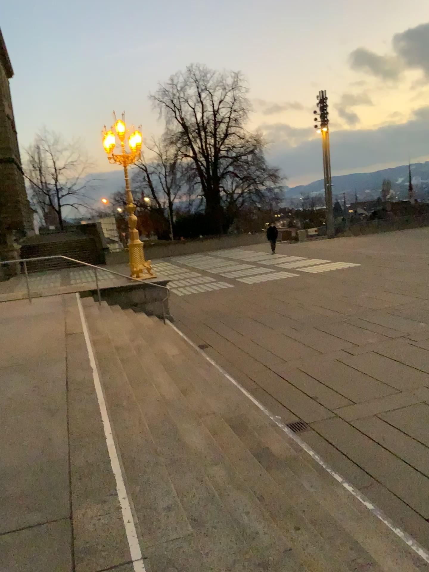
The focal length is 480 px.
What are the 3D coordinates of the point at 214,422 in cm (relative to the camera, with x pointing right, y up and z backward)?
(1, -147, -489)

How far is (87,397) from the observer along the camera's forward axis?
14.5ft

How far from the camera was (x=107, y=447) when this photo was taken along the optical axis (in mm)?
3520

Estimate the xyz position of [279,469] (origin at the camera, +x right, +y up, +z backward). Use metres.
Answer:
(0.59, -1.71, -4.29)

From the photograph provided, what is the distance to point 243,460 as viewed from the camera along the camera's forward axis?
13.8 ft

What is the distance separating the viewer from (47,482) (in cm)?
306

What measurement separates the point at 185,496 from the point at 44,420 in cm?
151

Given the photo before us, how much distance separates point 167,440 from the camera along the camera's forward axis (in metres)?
4.02

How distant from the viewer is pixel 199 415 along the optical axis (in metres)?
4.89

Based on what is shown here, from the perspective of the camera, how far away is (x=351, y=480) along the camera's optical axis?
453 cm

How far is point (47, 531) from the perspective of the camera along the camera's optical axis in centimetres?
257

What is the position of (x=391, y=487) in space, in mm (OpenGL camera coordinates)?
(1664, -1944, -4457)

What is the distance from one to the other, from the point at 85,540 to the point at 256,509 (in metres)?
1.35

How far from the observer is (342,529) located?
3428 mm
